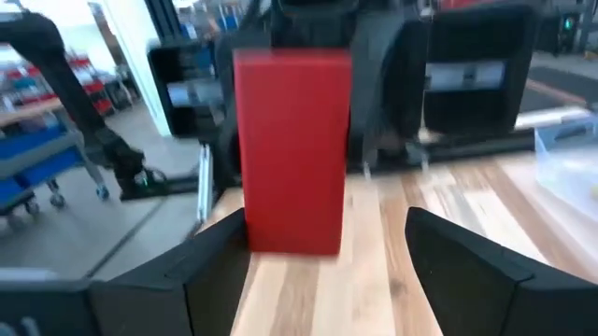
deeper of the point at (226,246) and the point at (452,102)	point at (452,102)
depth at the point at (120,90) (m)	4.87
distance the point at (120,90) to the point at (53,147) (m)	2.74
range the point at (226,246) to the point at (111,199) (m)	3.33
